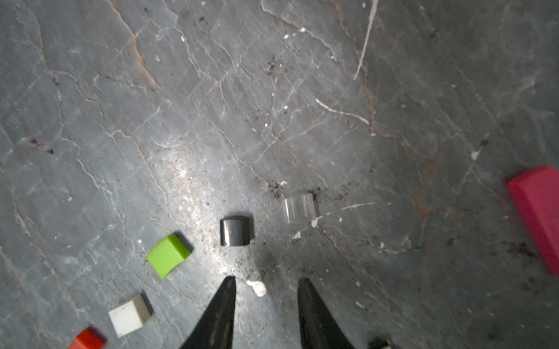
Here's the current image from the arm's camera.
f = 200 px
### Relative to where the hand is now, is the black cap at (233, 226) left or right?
left

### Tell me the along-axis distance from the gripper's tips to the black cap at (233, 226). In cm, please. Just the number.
2.5

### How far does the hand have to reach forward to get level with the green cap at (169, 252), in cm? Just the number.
2.1

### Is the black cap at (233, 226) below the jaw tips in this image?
no

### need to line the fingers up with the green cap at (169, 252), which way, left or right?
left

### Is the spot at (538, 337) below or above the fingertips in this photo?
below

